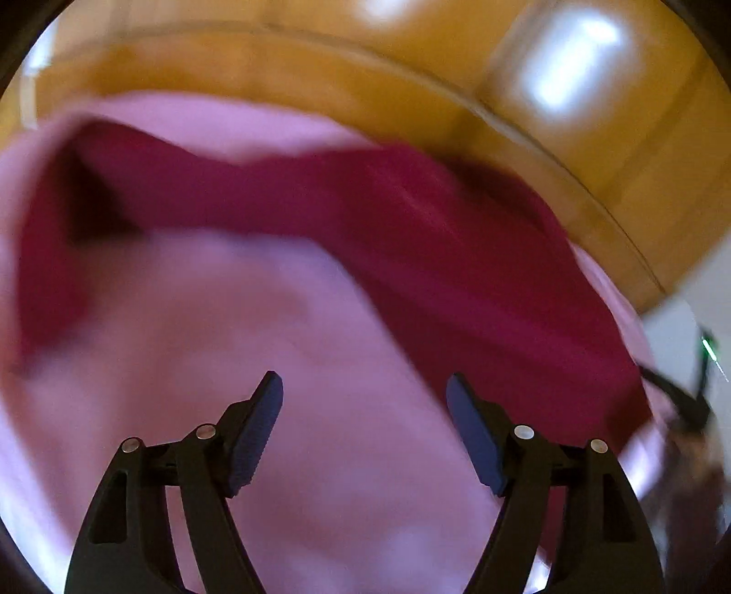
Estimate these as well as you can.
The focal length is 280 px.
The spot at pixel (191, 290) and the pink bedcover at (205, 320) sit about 2.5 centimeters from each other.
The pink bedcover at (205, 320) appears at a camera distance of 15.4 centimeters.
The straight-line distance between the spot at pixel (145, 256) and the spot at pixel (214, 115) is 26.6 centimeters.
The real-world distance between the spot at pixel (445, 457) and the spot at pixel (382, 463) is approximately 4.6 centimeters.
